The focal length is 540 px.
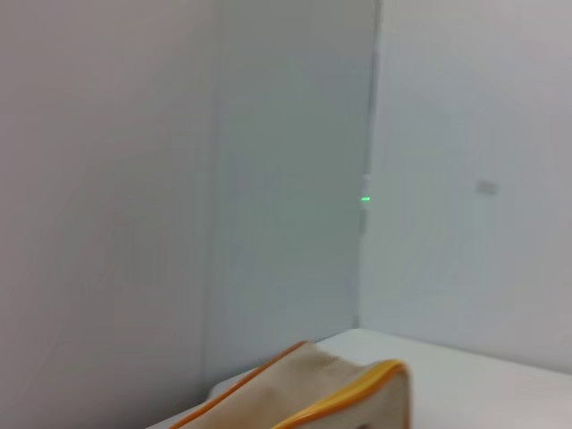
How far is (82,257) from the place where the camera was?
475mm

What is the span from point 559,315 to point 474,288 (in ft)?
0.402

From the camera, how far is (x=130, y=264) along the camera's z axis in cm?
52.0

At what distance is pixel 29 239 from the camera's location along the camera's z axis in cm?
43.3

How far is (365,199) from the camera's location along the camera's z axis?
944 mm

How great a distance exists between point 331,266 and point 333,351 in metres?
0.136

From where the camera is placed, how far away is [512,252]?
82.7 centimetres

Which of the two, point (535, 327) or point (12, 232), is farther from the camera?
point (535, 327)

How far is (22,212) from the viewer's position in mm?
427

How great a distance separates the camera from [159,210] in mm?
547

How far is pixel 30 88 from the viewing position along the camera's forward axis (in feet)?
1.394

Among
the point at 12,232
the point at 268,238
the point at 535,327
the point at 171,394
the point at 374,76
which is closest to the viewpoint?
the point at 12,232

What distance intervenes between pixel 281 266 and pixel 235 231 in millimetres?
119

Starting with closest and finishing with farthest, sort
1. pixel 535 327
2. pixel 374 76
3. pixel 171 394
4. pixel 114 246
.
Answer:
1. pixel 114 246
2. pixel 171 394
3. pixel 535 327
4. pixel 374 76

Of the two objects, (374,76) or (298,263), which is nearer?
(298,263)

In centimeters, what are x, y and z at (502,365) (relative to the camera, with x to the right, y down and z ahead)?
(32.4, 21.6, 79.9)

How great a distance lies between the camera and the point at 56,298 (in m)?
0.458

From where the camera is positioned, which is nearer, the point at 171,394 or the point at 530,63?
the point at 171,394

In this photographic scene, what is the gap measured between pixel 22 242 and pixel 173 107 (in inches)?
7.97

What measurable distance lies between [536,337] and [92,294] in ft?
2.104

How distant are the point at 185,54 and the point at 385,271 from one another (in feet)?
1.743

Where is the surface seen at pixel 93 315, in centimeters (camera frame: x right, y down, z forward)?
(-16.7, 8.8, 49.0)

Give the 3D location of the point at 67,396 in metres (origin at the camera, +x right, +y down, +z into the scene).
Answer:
(-0.183, 0.155, 0.473)
